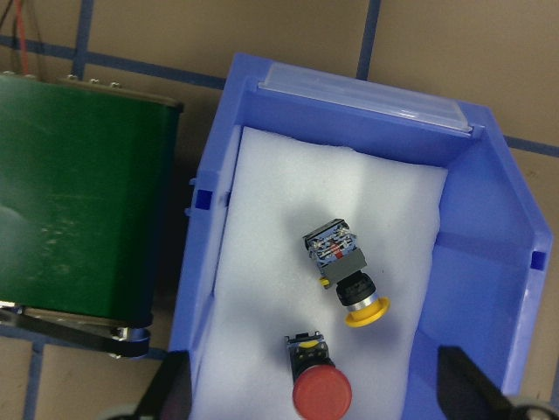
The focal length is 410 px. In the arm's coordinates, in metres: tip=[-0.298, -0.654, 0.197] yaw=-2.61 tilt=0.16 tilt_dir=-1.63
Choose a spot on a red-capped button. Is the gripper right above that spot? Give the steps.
Red-capped button: at (323, 388)
Where the gripper would land: (279, 286)
Gap right in the image ≈ 0.022 m
Gap up in the image ≈ -0.053 m
Image right, in the arm's axes = (cos(yaw), sin(yaw)) = (cos(-2.61), sin(-2.61)) = (-0.862, -0.507)
Image up, in the arm's axes = (-sin(yaw), cos(yaw)) = (0.507, -0.862)
Move = gap right × image right + gap up × image up = 0.022 × (-0.862, -0.507) + (-0.053) × (0.507, -0.862) = (-0.046, 0.035) m
New position = tip + move = (-0.298, -0.654) + (-0.046, 0.035) = (-0.344, -0.619) m
Length of the move = √((-0.046)² + 0.035²) = 0.058 m
Lined up (within 0.02 m)? 0.058 ≥ 0.02, so no
